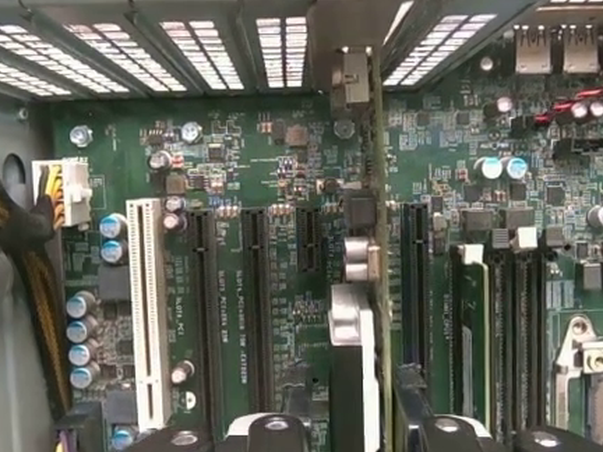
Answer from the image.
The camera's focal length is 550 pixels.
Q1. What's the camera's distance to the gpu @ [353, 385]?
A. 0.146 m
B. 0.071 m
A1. A

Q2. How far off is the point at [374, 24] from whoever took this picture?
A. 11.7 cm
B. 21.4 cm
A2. A

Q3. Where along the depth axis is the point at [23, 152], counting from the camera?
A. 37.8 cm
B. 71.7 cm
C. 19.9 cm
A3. C

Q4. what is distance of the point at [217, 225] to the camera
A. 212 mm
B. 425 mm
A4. A

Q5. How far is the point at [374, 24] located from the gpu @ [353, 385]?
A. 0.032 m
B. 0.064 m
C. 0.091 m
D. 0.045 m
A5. C

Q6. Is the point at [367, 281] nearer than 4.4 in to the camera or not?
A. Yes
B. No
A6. B

